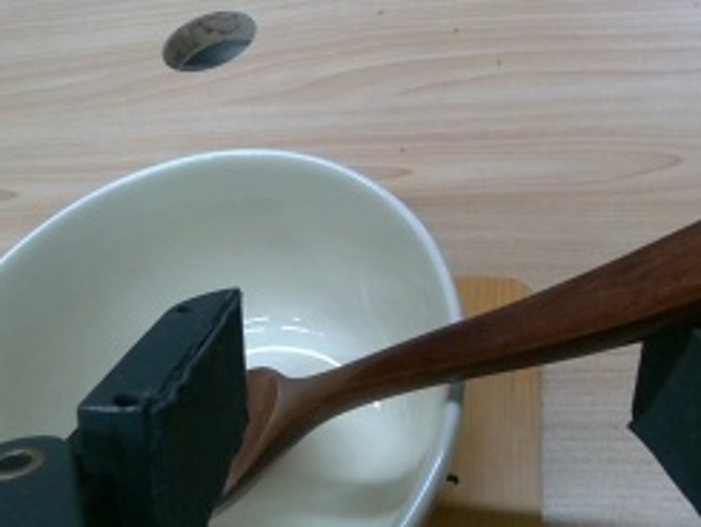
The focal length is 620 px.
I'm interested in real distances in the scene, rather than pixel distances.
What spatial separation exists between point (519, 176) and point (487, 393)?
89 millimetres

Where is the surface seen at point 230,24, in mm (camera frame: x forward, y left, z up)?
(333, 62, 124)

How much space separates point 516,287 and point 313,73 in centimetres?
15.1

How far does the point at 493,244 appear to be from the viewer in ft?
0.697

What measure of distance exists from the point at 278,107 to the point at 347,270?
0.139 meters

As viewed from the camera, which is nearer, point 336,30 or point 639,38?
point 639,38

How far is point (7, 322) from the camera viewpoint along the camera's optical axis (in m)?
0.156

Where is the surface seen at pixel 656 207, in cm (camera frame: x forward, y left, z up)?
(20.7, -10.5, 1.9)

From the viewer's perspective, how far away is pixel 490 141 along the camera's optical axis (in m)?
0.241

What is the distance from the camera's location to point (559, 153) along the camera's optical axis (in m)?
0.230

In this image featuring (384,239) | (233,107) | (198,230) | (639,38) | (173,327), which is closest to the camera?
(173,327)

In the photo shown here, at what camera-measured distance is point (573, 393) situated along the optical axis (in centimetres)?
17.5

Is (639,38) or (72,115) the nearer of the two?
(639,38)

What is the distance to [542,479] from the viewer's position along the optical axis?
16.3 cm

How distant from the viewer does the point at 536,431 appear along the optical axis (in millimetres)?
168

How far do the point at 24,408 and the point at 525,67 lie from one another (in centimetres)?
22.2

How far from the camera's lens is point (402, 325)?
0.156 meters

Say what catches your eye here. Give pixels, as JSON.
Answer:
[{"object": "spoon", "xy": [582, 302]}]
